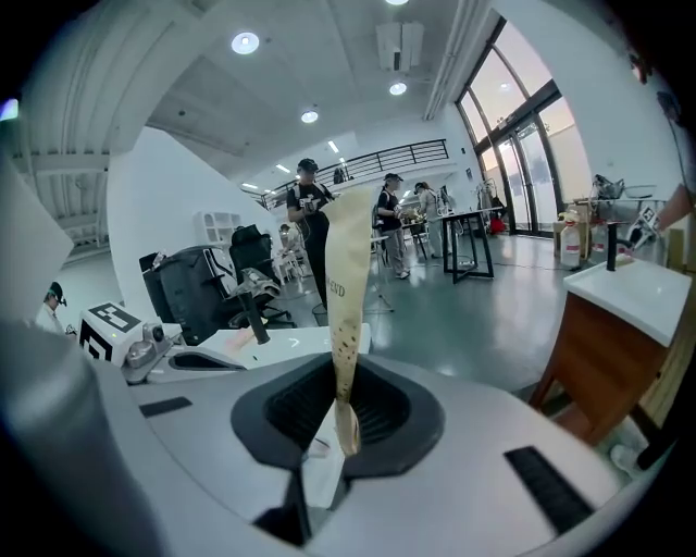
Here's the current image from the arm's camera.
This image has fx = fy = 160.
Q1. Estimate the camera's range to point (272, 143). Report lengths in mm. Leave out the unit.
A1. 4927

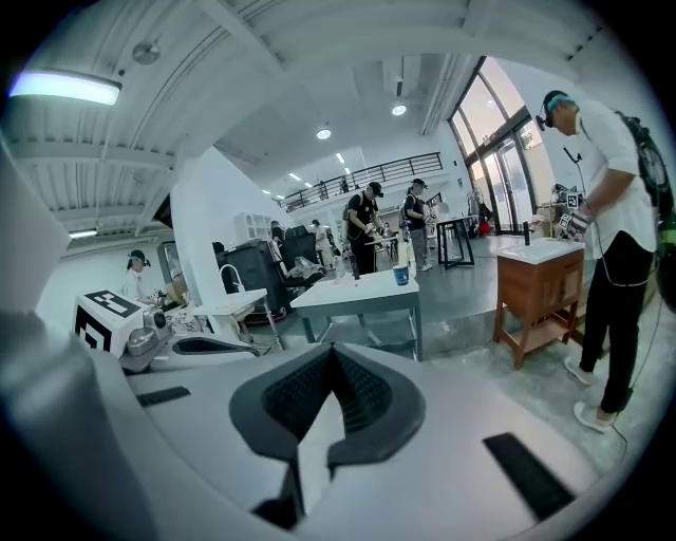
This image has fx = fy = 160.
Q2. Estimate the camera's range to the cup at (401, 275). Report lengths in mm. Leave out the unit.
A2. 741

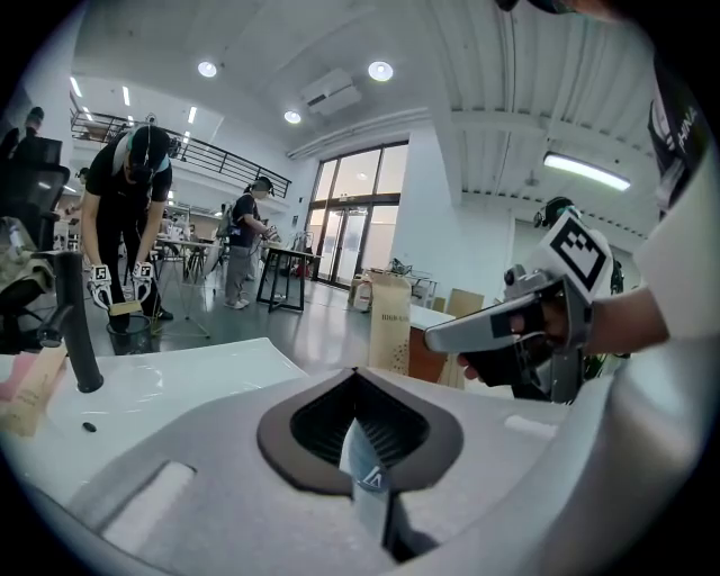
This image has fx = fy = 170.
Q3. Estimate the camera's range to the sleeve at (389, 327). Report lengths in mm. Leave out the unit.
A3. 159

